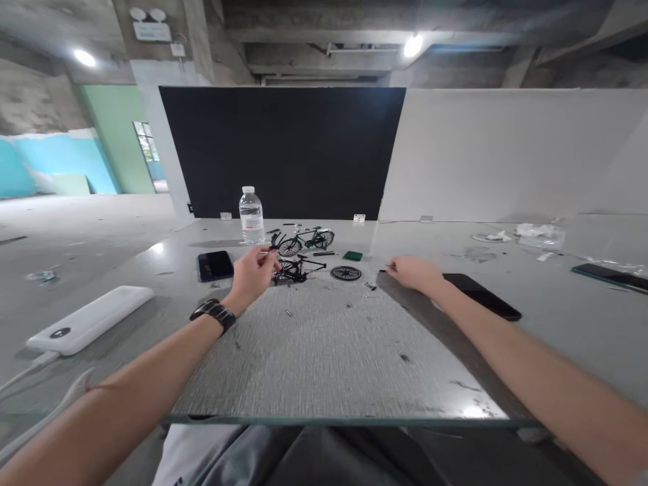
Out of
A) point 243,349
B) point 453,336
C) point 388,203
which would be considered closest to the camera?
point 243,349

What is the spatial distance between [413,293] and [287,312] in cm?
25.2

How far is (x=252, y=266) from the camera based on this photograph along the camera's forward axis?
0.365 m

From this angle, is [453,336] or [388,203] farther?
[388,203]

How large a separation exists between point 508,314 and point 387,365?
263 mm

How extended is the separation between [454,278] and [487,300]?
71 millimetres

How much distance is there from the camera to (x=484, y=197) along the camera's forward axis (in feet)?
3.219

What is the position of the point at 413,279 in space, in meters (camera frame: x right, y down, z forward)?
(0.166, 0.090, 0.441)

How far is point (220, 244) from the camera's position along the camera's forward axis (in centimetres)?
64.3

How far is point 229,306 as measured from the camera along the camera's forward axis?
1.046 ft

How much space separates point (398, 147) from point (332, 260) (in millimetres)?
641

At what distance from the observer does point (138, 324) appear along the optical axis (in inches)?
13.19

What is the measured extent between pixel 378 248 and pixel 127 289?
0.598m

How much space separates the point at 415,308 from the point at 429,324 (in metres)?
0.043

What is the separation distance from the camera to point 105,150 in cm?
457.7

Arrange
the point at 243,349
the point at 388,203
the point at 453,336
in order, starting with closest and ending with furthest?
1. the point at 243,349
2. the point at 453,336
3. the point at 388,203

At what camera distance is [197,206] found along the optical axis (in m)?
0.877

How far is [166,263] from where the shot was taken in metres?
0.521

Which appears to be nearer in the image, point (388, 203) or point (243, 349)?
point (243, 349)

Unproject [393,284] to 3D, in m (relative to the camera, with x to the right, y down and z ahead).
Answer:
(0.143, 0.115, 0.492)

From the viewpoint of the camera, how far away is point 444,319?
0.399 m

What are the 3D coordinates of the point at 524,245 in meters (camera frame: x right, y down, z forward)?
(0.643, 0.007, 0.789)
